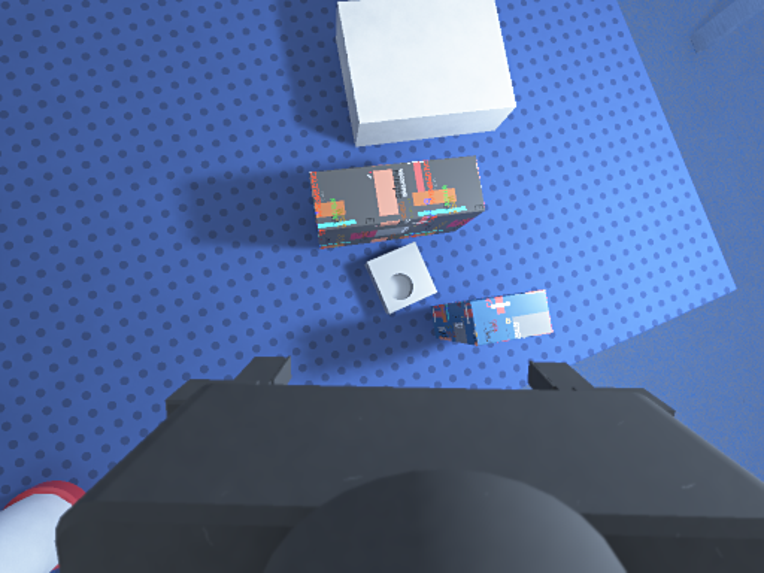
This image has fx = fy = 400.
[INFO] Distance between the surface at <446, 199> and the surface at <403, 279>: 129mm
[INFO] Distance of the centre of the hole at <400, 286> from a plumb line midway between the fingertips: 81mm
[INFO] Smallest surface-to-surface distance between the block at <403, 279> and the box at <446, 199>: 10mm
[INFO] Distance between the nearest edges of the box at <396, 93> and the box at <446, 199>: 68mm
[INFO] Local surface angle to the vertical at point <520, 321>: 90°
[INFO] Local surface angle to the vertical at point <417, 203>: 90°
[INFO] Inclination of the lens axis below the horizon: 81°
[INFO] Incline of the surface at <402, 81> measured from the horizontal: 0°
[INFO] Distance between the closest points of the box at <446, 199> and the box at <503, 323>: 94mm
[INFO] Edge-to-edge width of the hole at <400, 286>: 33mm
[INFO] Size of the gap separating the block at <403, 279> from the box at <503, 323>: 14mm
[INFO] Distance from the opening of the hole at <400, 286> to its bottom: 19mm
